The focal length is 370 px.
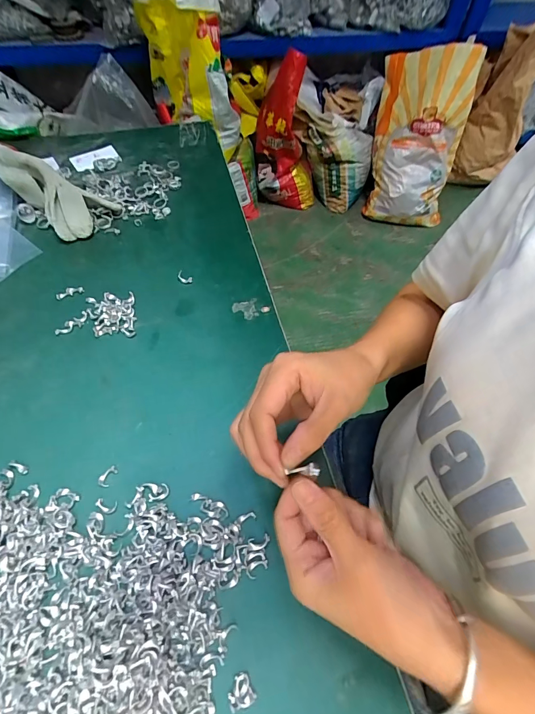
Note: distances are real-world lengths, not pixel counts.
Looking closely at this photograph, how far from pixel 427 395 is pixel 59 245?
512 millimetres

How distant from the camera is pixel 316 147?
62.84 inches

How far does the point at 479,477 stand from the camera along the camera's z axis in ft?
0.718

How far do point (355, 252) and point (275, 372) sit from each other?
1520 mm

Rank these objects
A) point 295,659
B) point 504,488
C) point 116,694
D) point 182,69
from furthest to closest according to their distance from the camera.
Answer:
point 182,69
point 295,659
point 116,694
point 504,488

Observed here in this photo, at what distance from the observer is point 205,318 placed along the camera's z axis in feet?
1.494

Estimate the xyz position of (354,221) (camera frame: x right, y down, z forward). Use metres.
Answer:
(0.416, -0.648, 1.770)

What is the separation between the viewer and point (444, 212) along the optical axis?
176.3 centimetres

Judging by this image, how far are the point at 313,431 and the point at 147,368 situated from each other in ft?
0.830

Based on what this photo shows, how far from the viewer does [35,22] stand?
1262 millimetres

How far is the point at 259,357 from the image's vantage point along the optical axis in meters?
0.426

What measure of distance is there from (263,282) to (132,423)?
0.785 feet

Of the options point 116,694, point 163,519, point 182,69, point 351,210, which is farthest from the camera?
point 351,210

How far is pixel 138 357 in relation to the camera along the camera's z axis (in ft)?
1.390

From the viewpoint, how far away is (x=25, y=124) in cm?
125.2

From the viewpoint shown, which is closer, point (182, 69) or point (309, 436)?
point (309, 436)

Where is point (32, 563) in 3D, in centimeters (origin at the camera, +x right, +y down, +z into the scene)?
(-19.4, 17.0, 30.4)

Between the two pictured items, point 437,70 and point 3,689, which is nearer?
point 3,689

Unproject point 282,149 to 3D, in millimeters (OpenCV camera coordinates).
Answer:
(64, -879, 1562)

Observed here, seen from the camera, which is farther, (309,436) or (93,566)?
(93,566)

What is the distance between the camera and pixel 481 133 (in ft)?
5.442

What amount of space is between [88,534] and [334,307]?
1.232 metres

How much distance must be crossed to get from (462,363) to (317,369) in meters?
0.093
